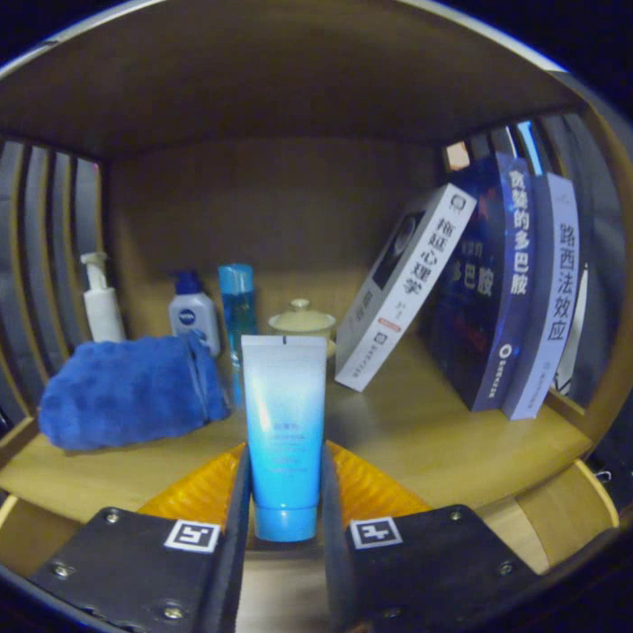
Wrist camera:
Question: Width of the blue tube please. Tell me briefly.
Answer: 3.5 centimeters

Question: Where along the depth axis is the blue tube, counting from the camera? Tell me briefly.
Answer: Estimated at 12.3 centimeters.

